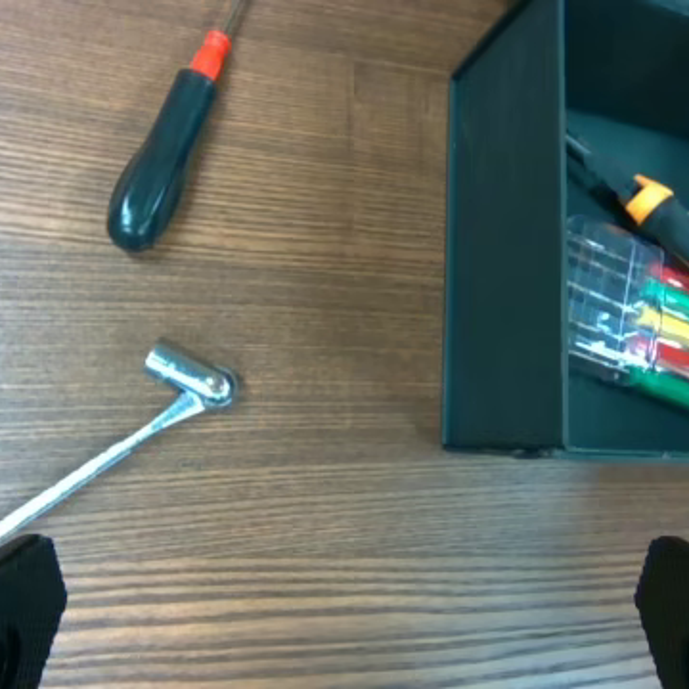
Suppose you drive the end effector forward by 40 cm. Would you still come up short of the screwdriver at (152, 182)?
No.

Q: Based on the wrist camera image, which vertical direction must the end effector shift to point directly at the screwdriver at (152, 182)?
Up.

Estimate the left/right move needed to align the gripper with the screwdriver at (152, 182). In cm, please.
Left: 7.5 cm.

